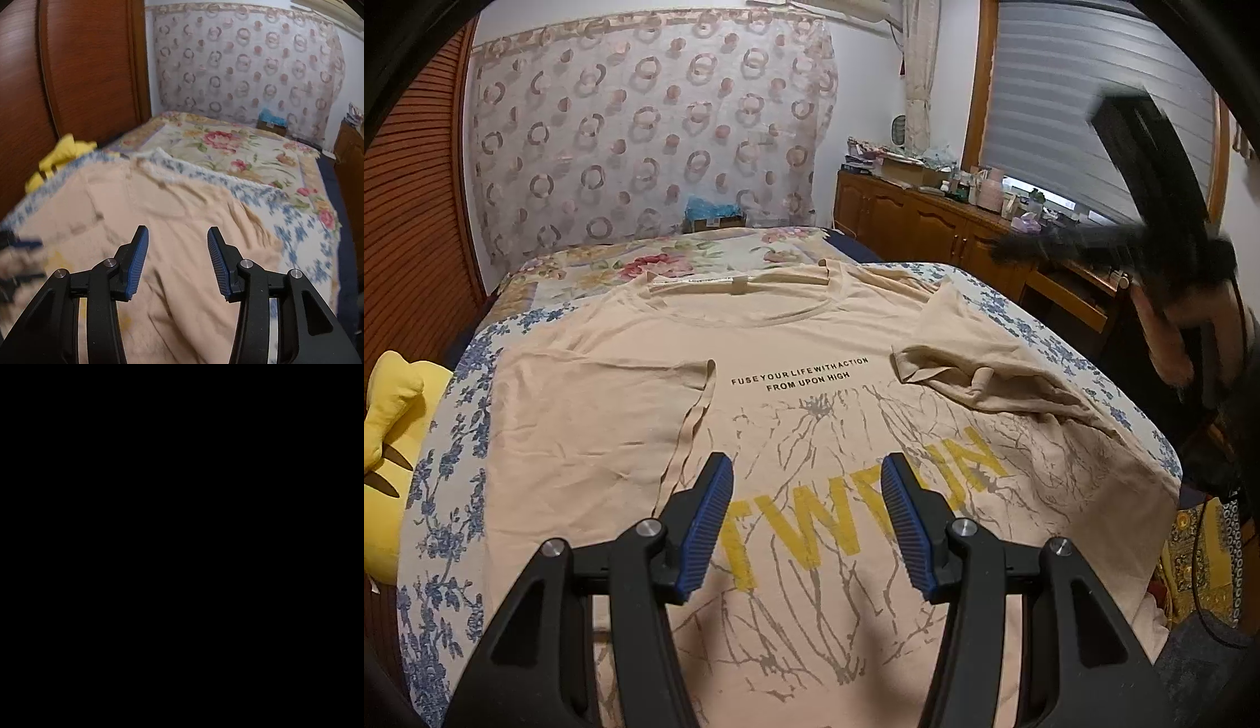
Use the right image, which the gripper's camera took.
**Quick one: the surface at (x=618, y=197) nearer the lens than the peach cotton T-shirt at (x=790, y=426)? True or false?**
false

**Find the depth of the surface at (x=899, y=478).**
approximately 10 cm

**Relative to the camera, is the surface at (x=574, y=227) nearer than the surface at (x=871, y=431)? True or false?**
false

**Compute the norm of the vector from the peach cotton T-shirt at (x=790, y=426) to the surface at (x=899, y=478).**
approximately 12 cm

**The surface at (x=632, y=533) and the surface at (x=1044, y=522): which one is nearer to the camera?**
the surface at (x=632, y=533)

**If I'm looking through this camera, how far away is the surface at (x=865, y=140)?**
approximately 201 cm

